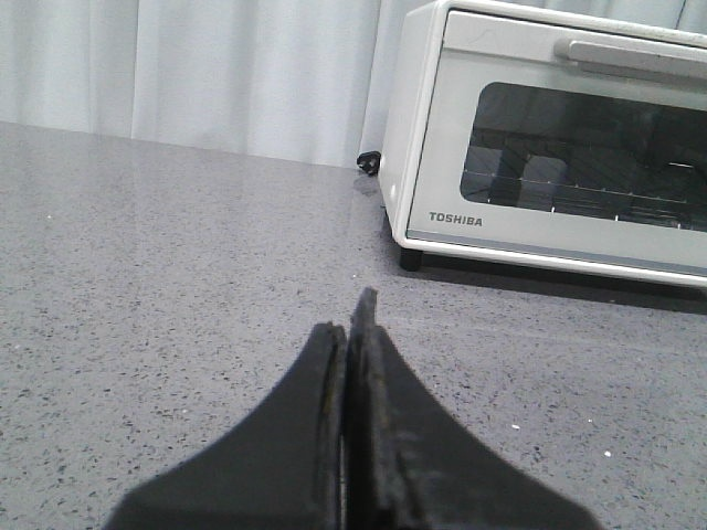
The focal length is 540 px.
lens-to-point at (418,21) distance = 44.2 cm
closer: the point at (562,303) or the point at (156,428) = The point at (156,428)
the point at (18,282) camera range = 34.0 cm
